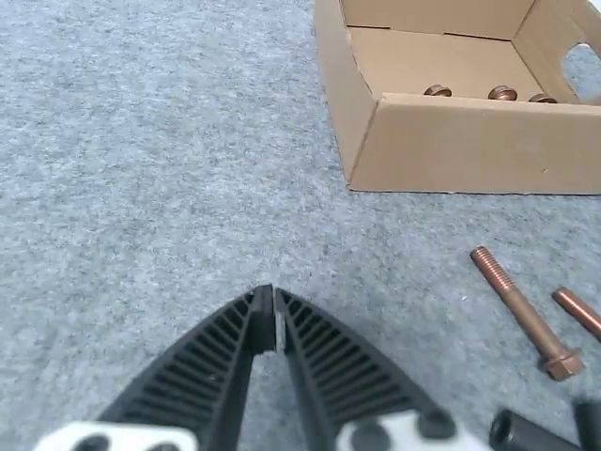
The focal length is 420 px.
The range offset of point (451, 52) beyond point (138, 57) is 2.5 inches.
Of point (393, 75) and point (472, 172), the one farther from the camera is point (393, 75).
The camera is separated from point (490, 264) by 9.1 inches.
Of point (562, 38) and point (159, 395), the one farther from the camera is point (562, 38).
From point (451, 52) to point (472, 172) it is 6.5 inches.
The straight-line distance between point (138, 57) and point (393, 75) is 7.5 inches.
